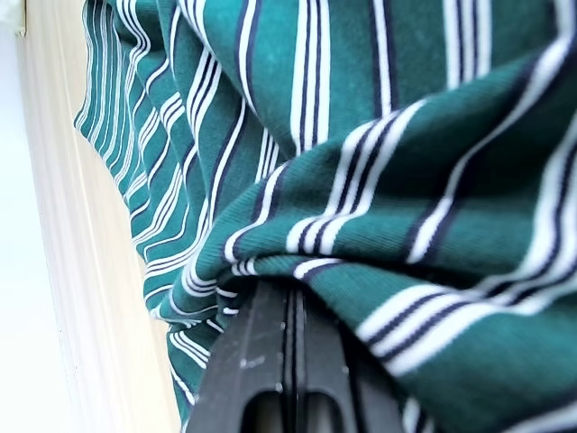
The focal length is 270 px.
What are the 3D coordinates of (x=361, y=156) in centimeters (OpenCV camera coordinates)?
(1.6, -1.8, 6.2)

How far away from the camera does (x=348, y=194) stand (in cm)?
6.5

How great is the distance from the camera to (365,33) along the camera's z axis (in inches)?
2.58

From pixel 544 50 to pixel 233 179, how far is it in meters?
0.083

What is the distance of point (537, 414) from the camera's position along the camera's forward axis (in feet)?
0.169

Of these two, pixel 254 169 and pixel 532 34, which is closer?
pixel 532 34

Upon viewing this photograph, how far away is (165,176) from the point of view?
0.478 ft

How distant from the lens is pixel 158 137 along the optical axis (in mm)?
148

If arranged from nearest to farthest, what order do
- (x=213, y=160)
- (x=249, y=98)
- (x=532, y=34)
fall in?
1. (x=532, y=34)
2. (x=249, y=98)
3. (x=213, y=160)

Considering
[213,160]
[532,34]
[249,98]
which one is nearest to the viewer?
[532,34]

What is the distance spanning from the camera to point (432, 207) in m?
0.061

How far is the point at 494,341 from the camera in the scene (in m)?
0.057

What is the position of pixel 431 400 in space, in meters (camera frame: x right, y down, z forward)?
(0.028, 0.033, 0.055)

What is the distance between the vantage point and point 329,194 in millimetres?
66

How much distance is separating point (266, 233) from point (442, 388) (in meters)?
0.049

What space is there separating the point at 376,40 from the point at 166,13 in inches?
3.54

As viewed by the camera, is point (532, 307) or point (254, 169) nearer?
point (532, 307)

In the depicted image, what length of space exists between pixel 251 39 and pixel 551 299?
3.81 inches

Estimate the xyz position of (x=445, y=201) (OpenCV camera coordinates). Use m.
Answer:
(0.034, -0.008, 0.061)

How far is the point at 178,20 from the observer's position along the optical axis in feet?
0.328

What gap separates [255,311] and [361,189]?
3.8 centimetres

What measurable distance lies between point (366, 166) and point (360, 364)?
0.142ft

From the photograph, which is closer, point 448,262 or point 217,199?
point 448,262
